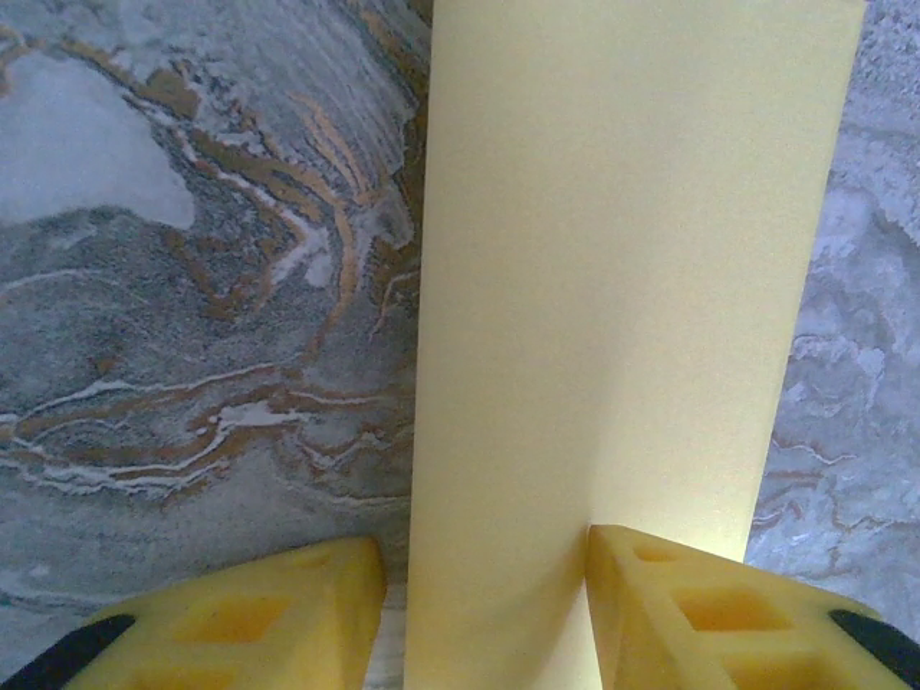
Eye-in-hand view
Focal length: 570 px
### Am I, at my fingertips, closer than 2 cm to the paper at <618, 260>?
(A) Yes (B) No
B

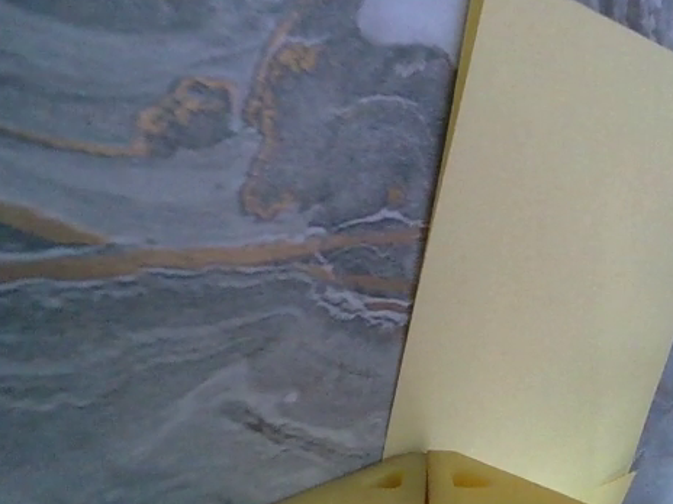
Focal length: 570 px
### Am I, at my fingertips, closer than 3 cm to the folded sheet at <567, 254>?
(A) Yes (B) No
B

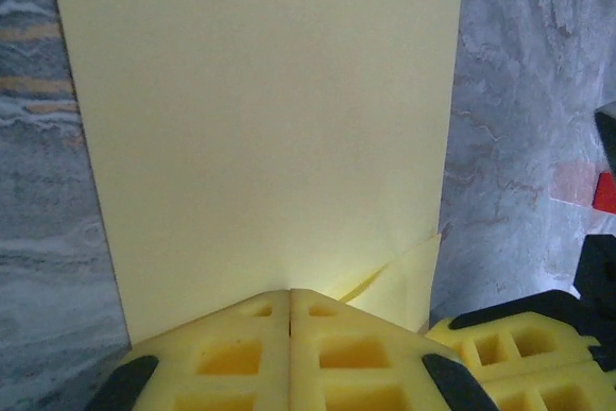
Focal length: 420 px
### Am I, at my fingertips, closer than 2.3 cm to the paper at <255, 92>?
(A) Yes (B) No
B

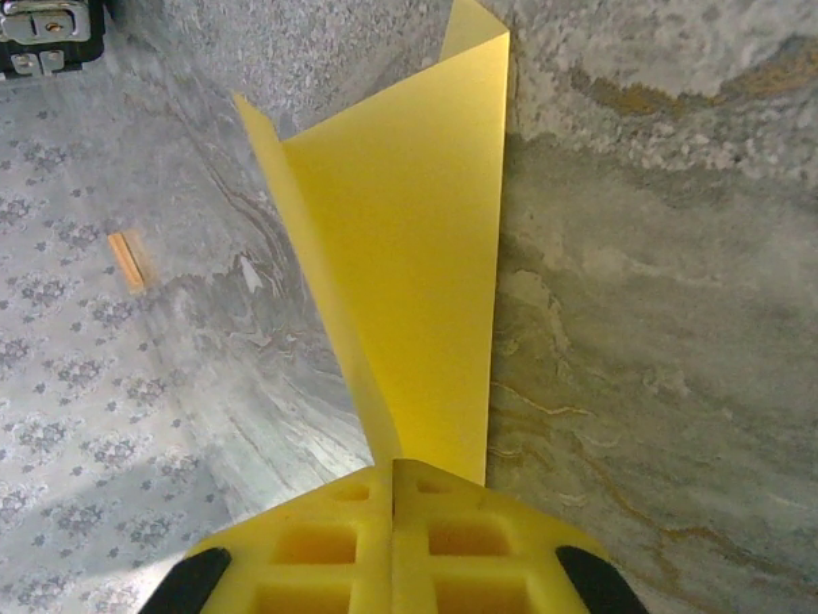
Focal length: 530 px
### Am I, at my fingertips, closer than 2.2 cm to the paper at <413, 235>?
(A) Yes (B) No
B

